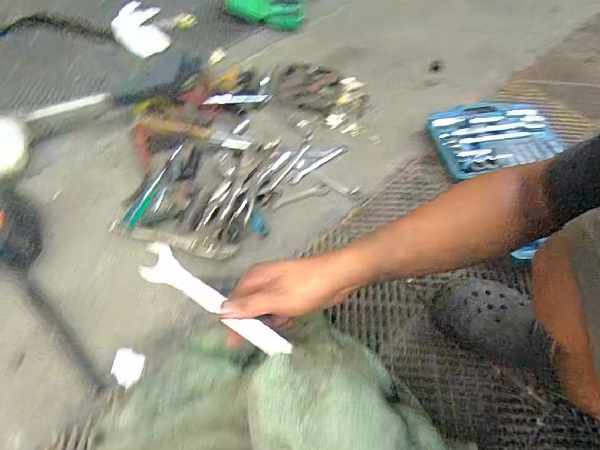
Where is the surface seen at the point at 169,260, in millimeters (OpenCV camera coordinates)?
(-133, 36, 362)

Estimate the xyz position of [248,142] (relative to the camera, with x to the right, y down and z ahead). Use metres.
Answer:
(-0.105, -0.168, 0.722)

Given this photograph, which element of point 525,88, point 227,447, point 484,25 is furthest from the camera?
point 484,25

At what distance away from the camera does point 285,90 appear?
0.802 metres

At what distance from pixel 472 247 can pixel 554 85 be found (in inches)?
28.27

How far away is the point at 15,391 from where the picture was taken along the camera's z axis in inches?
18.71

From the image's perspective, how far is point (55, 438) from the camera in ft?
1.460

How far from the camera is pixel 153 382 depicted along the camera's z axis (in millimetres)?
435

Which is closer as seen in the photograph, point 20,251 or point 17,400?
point 17,400

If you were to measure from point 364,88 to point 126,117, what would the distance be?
1.722 ft

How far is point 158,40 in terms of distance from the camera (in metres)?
0.874

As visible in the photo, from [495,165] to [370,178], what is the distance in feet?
0.758

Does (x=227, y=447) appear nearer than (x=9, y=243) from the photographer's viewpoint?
Yes

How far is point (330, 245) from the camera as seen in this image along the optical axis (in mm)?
614

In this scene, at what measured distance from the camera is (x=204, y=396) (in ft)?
1.375

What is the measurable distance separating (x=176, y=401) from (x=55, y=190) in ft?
1.584

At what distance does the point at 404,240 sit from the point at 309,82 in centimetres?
58.7

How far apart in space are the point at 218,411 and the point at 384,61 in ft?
3.139

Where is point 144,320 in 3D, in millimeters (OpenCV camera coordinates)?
(-240, 147, 545)

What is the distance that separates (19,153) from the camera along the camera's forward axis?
633 millimetres

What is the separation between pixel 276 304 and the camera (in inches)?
12.65

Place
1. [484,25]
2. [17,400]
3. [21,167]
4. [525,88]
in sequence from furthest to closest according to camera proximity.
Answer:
1. [484,25]
2. [525,88]
3. [21,167]
4. [17,400]

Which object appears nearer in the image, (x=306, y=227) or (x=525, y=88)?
(x=306, y=227)
